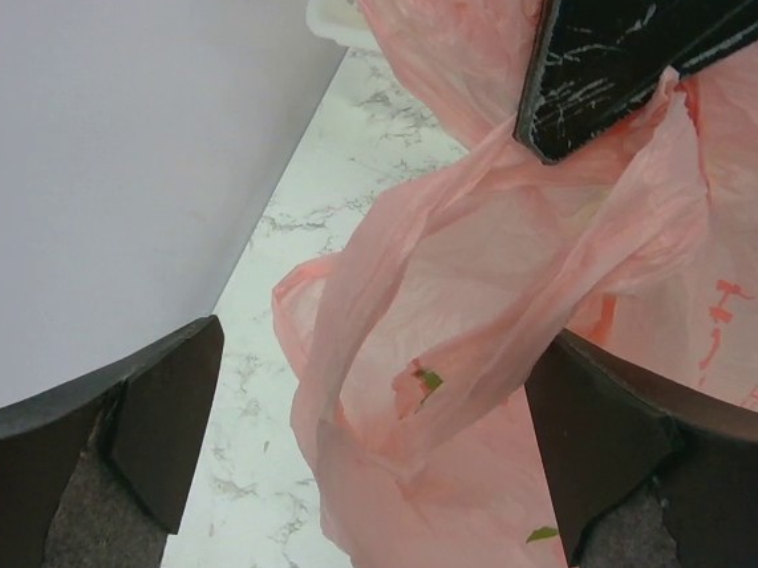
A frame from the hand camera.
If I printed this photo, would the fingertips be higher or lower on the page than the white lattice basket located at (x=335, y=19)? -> lower
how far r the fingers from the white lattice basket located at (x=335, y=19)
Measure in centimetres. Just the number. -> 42
